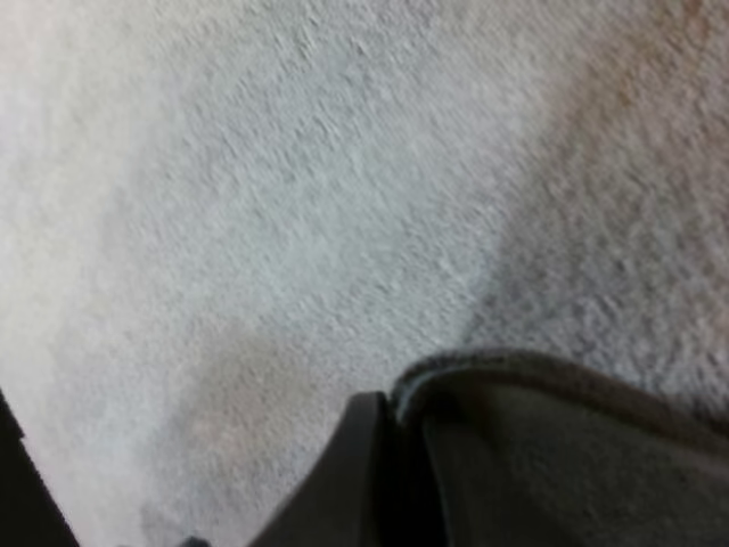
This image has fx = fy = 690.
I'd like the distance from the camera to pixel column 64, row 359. roughly 49.3 cm
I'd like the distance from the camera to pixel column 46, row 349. roughly 51.0 cm
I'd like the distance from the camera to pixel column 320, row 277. roughly 28.5 cm
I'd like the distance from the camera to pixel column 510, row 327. roughly 22.9 cm
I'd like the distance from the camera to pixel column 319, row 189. roughly 26.9 cm
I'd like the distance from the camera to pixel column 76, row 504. roughly 56.9 cm
